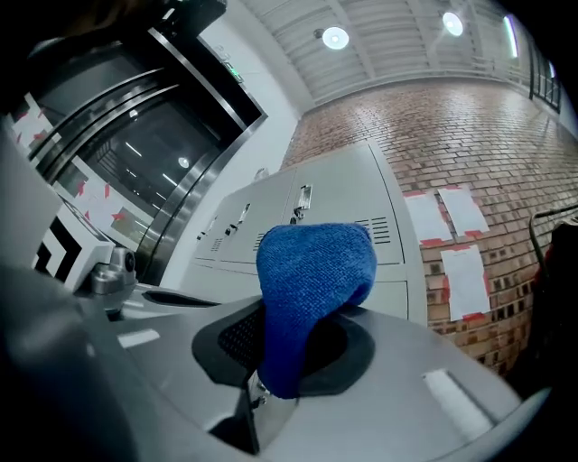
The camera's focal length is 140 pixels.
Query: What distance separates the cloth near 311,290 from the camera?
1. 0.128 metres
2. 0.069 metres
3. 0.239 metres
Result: 2. 0.069 metres
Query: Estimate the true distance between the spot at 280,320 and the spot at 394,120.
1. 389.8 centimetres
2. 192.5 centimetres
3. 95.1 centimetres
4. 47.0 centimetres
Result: 2. 192.5 centimetres
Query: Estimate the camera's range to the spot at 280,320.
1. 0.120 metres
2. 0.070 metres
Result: 2. 0.070 metres
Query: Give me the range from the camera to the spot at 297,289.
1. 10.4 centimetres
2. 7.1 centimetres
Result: 2. 7.1 centimetres
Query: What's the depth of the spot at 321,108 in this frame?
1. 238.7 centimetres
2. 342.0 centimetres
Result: 1. 238.7 centimetres
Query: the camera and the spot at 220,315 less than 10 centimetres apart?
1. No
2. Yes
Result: 2. Yes
